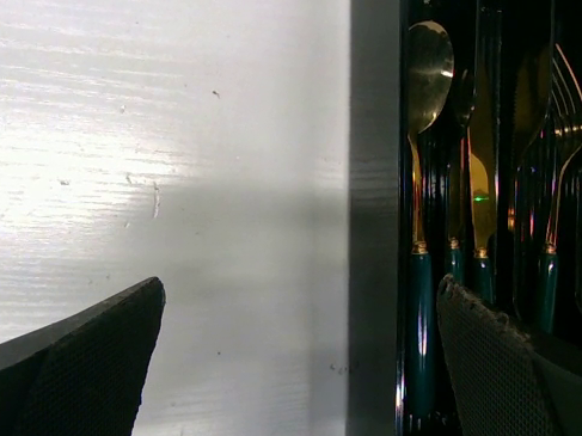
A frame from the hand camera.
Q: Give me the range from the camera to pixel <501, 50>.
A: Around 244 millimeters.
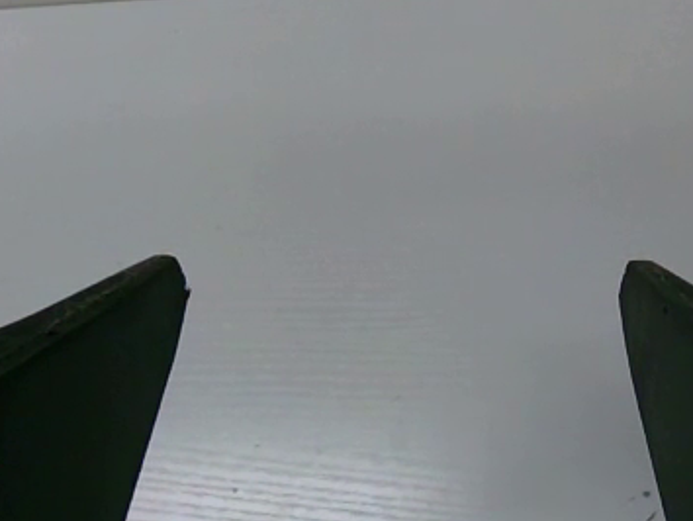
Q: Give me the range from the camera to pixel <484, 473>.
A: Around 371 millimeters.
